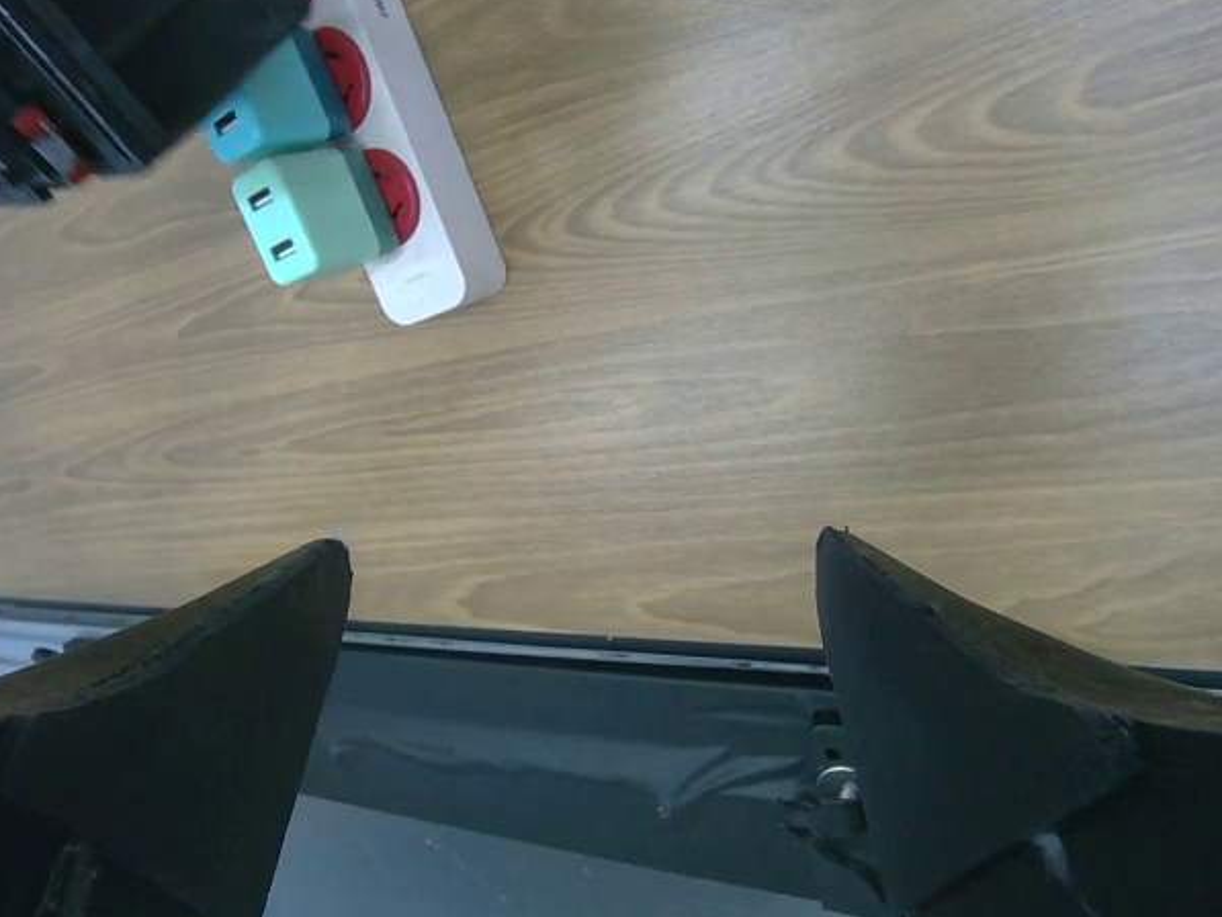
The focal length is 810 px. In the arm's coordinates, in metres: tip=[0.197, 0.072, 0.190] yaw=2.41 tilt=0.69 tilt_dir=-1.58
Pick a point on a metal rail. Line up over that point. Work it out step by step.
Metal rail: at (625, 660)
Spot straight below the gripper: (818, 348)
Error right in the image ≈ -0.079 m
Error up in the image ≈ -0.162 m
Image right, in the arm's axes = (cos(yaw), sin(yaw)) = (cos(2.41), sin(2.41)) = (-0.744, 0.668)
Image up, in the arm's axes = (-sin(yaw), cos(yaw)) = (-0.668, -0.744)
Move = error right * image right + error up * image up = -0.079 * (-0.744, 0.668) + (-0.162) * (-0.668, -0.744) = (0.167, 0.068) m
Goal = tip + move = (0.197, 0.072) + (0.167, 0.068) = (0.364, 0.140) m
Distance to move = sqrt(0.167^2 + 0.068^2) = 0.180 m
Lined up already (within 0.02 m)? 0.180 >= 0.02, so no
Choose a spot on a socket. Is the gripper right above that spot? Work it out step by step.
Socket: at (437, 250)
Spot straight below the gripper: (818, 348)
Error right in the image ≈ -0.136 m
Error up in the image ≈ 0.031 m
Image right, in the arm's axes = (cos(yaw), sin(yaw)) = (cos(2.41), sin(2.41)) = (-0.744, 0.668)
Image up, in the arm's axes = (-sin(yaw), cos(yaw)) = (-0.668, -0.744)
Move = error right * image right + error up * image up = -0.136 * (-0.744, 0.668) + 0.031 * (-0.668, -0.744) = (0.080, -0.114) m
Goal = tip + move = (0.197, 0.072) + (0.080, -0.114) = (0.277, -0.042) m
Distance to move = sqrt(0.080^2 + (-0.114)^2) = 0.139 m
Lined up (within 0.02 m)? 0.139 >= 0.02, so no
